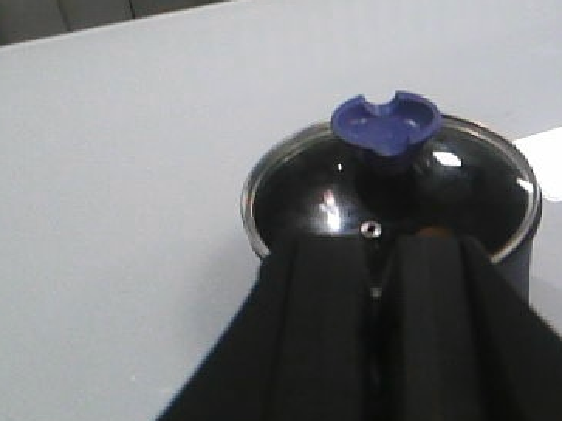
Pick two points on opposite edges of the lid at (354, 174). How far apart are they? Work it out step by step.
Physical span ≈ 16.8 cm
Edge pixels: (252, 172), (535, 180)
Apparent span = √((535 - 252)² + (180 - 172)²) = 283 px
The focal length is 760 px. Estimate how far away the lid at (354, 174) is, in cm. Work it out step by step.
Depth = focal length · physical span / apparent span = 760 · 16.8 / 283 = 45.1 cm
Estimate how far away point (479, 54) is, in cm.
76.5
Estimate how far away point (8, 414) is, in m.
0.428
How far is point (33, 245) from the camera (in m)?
0.552
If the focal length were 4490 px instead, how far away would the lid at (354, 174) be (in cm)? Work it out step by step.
Depth = focal length · physical span / apparent span = 4490 · 16.8 / 283 = 266.5 cm
